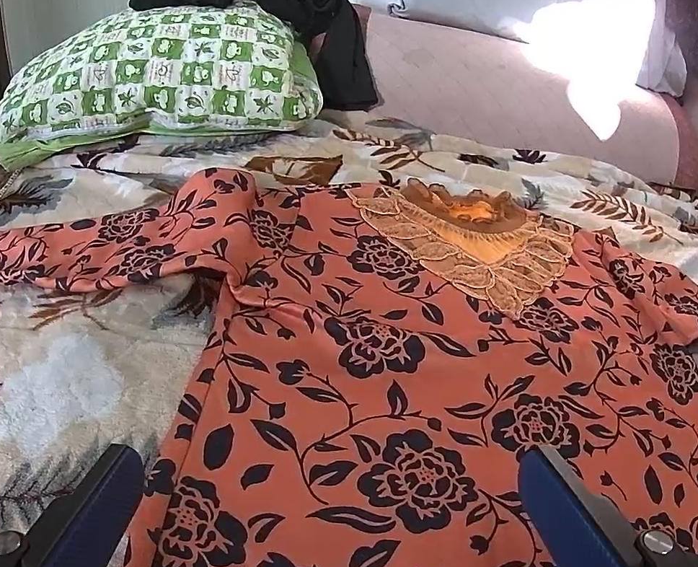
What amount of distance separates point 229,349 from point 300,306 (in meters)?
0.065

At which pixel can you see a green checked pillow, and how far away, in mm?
[157,85], 510 mm

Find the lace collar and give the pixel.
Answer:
[474, 258]

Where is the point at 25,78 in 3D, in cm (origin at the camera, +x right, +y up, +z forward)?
(-48.1, 32.6, 48.7)

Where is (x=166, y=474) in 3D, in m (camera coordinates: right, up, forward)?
(-0.109, -0.113, 0.231)

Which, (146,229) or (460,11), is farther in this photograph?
(460,11)

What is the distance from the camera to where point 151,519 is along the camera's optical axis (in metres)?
0.209

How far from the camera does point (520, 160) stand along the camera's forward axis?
0.674 meters

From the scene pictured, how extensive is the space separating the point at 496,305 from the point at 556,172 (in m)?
0.375

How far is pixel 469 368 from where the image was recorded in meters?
0.331

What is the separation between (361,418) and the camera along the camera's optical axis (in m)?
0.287

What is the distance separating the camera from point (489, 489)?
0.254 metres

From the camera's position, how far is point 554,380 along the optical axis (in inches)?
13.03

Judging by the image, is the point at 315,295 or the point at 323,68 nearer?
the point at 315,295

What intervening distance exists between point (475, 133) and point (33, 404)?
2.288ft

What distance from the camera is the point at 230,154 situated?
575mm

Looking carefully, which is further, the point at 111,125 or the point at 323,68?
the point at 323,68

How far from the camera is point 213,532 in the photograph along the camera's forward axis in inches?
8.44

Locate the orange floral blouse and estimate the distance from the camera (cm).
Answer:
(417, 438), 27.9 cm

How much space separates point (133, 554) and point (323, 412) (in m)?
0.154
